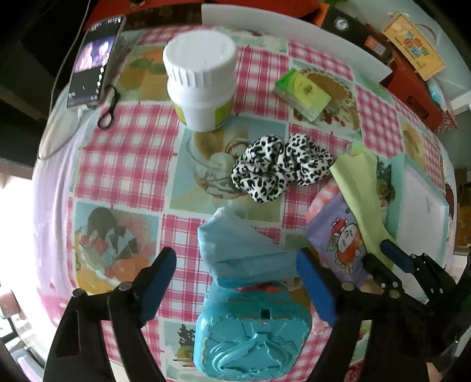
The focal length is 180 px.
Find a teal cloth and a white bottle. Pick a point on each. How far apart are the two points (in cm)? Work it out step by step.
Teal cloth: at (241, 257), depth ≈ 13.1 cm
White bottle: at (198, 58), depth ≈ 8.4 cm
Gap in the image plane ≈ 13.3 cm
Depth gap = 13.1 - 8.4 = 4.7 cm
Straight-line distance = sqrt(gap in the image plane^2 + depth gap^2) = sqrt(13.3^2 + 4.7^2) = 14.1 cm
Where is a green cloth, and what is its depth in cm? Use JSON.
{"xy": [353, 174], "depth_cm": 15.4}
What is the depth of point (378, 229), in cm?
15.3
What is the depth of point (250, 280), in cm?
12.5
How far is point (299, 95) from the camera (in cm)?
17.1
